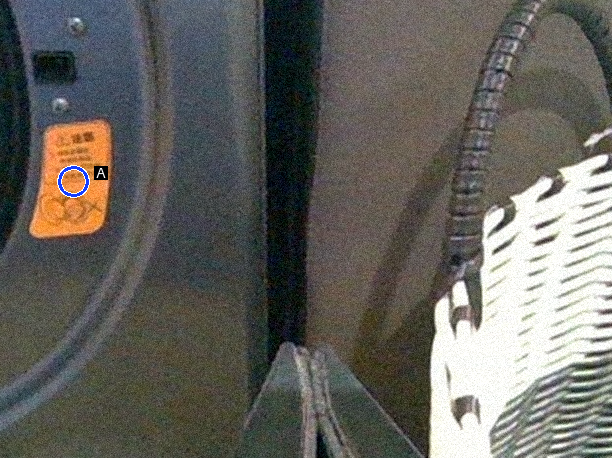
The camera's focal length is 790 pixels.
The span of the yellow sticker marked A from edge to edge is 1.3 inches.
